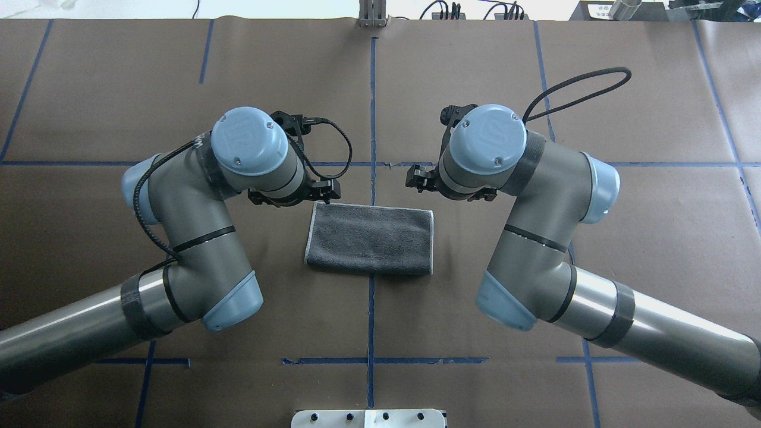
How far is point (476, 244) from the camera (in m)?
0.834
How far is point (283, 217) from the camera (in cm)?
85.5
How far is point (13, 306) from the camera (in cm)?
78.2
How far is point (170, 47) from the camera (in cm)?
100.2
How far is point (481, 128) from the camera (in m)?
0.450
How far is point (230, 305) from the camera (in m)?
0.486
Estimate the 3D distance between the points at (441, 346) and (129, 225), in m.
0.662
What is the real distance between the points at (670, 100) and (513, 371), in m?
0.731
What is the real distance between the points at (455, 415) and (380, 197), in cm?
43.3
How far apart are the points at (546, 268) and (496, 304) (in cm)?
6.9
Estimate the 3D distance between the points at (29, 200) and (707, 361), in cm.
117.1
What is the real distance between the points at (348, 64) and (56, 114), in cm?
66.6
